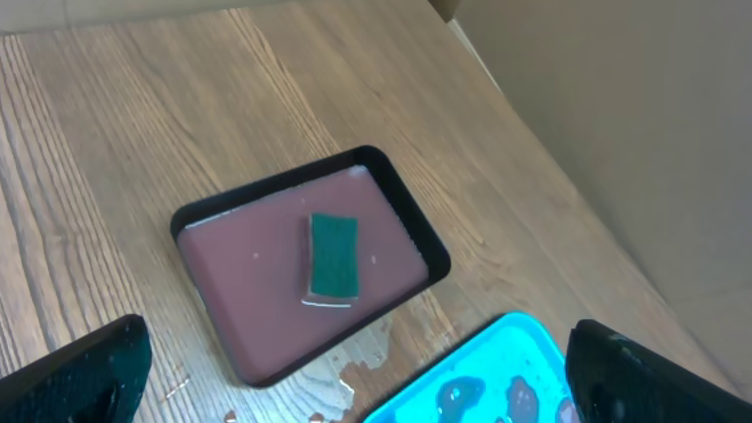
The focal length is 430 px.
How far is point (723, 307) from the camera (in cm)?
62.9
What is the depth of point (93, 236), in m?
0.408
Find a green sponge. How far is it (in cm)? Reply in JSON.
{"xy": [333, 229], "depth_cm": 47.7}
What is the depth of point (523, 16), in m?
0.776
